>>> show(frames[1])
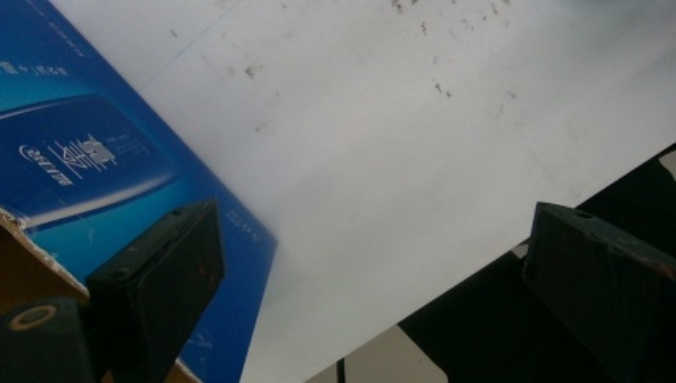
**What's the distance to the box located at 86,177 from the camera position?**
17.8 cm

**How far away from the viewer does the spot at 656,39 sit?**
29.3 cm

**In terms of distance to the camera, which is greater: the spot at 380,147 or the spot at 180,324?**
The spot at 380,147

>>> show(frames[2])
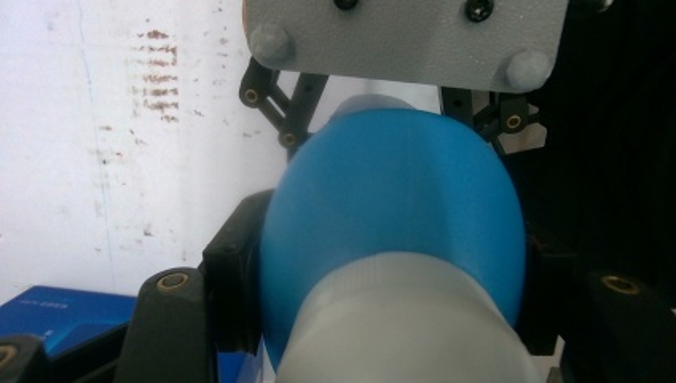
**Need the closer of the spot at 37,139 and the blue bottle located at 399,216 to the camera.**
The blue bottle located at 399,216

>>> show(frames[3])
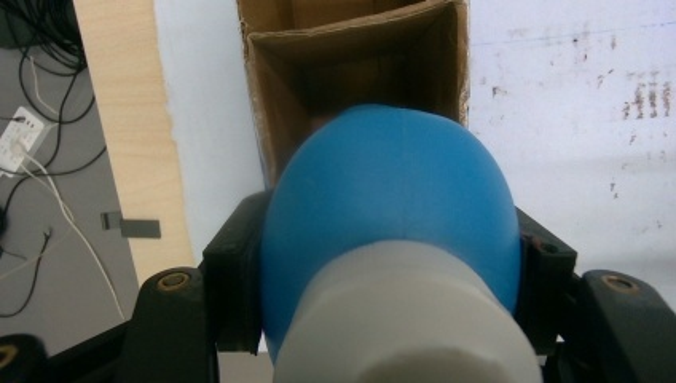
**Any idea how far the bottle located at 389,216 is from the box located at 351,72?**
27.5 cm

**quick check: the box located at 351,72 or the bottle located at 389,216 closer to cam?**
The bottle

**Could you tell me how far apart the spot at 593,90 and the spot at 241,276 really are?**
38.2 cm

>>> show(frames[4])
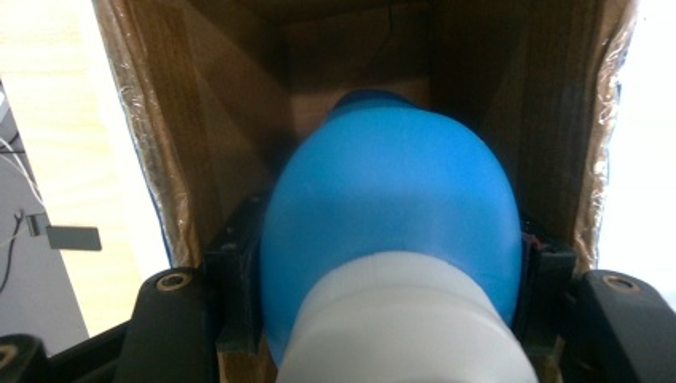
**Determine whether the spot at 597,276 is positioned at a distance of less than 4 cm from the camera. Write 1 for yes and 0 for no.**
0

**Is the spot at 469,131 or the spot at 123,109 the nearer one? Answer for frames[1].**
The spot at 123,109

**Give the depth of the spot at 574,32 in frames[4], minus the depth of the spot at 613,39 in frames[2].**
-27.7 cm

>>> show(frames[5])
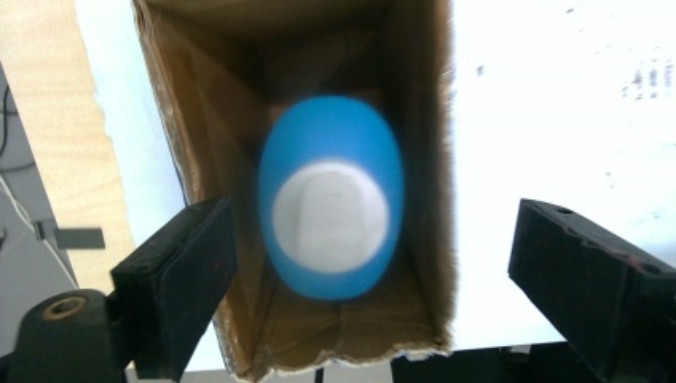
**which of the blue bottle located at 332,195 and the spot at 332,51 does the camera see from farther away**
The spot at 332,51

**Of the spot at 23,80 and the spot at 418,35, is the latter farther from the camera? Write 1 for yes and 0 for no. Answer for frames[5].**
0

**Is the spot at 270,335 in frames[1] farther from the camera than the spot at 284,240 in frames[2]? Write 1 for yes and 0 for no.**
1

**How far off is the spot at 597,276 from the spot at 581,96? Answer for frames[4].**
3.8 cm

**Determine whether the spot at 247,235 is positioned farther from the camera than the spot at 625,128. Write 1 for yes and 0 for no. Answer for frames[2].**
0

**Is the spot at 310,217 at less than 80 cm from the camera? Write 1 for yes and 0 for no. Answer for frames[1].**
1

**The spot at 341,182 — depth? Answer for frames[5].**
11.8 cm

